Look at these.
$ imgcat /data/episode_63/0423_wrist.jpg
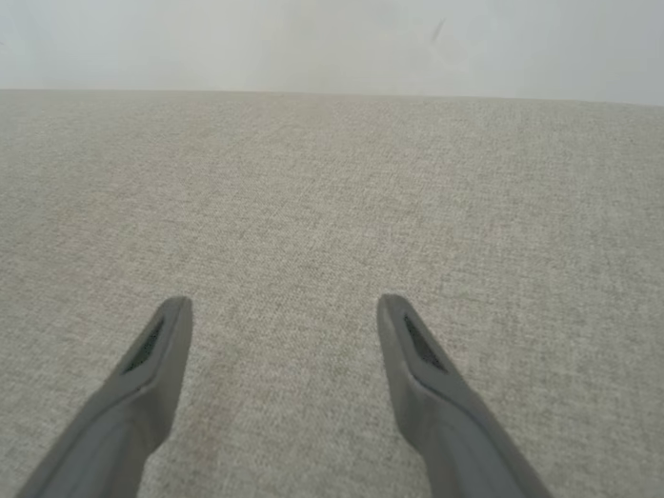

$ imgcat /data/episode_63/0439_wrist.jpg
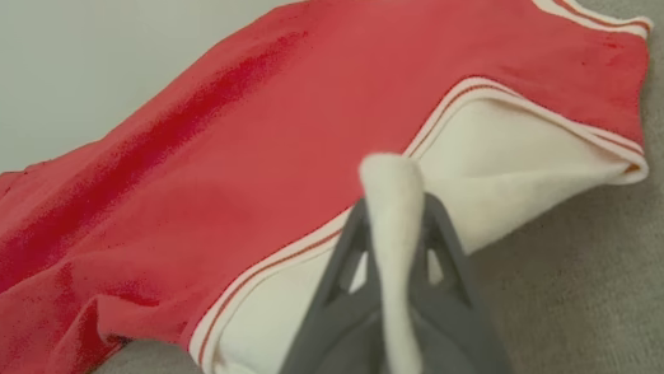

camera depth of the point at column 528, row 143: 150 millimetres
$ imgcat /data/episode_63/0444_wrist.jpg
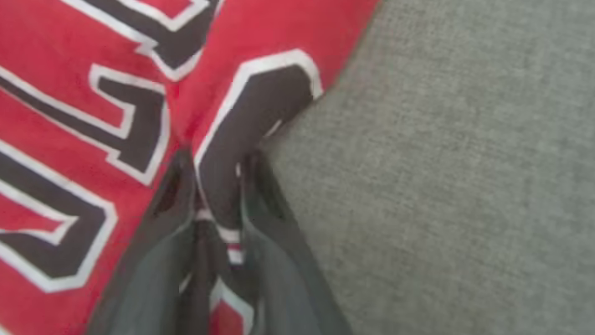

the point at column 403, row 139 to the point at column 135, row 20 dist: 65 millimetres
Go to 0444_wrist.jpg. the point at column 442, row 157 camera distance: 92 millimetres
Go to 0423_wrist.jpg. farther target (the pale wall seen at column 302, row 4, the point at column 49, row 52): the point at column 49, row 52
